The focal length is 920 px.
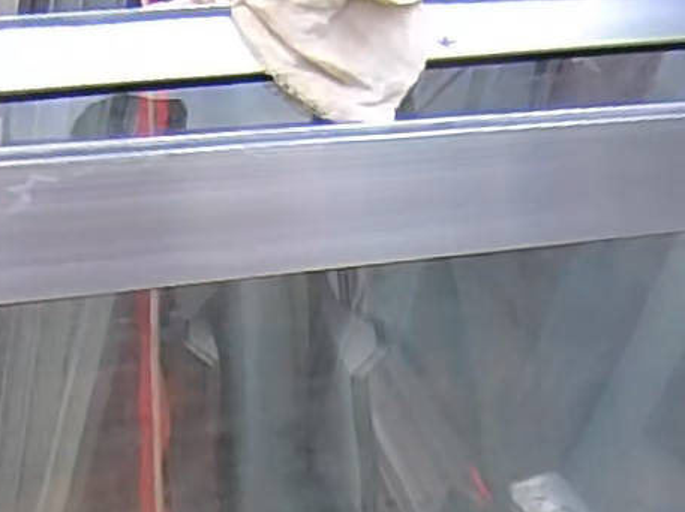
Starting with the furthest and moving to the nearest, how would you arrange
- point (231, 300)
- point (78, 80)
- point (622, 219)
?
point (231, 300)
point (78, 80)
point (622, 219)

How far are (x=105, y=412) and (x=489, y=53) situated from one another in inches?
20.33

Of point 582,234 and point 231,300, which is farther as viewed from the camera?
point 231,300

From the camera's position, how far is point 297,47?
1.819 ft

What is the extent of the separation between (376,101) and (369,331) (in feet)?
0.640

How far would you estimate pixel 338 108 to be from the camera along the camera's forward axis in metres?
0.568

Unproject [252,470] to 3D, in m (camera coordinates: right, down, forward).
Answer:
(-0.074, 0.177, 0.765)

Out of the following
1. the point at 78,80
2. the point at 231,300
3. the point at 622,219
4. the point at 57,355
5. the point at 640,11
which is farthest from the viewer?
the point at 57,355

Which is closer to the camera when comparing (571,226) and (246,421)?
(571,226)

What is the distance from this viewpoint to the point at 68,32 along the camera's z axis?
54.6cm

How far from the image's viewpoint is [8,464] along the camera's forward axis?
2.834ft

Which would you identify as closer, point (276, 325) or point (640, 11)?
point (640, 11)

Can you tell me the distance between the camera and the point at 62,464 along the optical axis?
888 millimetres

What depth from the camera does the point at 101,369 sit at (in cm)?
86.7

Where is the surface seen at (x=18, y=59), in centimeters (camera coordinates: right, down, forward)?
(-19.2, -11.7, 53.9)

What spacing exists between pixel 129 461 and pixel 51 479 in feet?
0.244

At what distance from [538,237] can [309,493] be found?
1.299 feet

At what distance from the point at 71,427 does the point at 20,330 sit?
11.7 centimetres

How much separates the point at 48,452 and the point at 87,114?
33.0 centimetres

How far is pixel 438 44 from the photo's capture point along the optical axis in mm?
582

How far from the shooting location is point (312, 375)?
0.758 meters

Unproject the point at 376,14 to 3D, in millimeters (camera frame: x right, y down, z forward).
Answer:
(21, -149, 563)

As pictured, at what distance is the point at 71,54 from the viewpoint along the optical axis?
0.549 m
